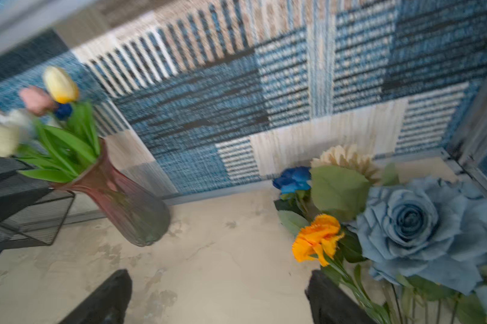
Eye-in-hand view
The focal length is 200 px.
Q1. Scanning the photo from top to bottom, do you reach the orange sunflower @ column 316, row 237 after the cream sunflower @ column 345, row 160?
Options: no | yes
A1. yes

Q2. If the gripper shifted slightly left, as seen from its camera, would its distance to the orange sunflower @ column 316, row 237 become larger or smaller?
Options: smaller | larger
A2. larger

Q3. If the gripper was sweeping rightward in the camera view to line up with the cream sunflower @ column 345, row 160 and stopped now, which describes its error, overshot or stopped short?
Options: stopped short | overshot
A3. stopped short

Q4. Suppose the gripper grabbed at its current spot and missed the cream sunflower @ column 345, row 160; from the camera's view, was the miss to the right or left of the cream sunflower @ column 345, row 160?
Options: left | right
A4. left

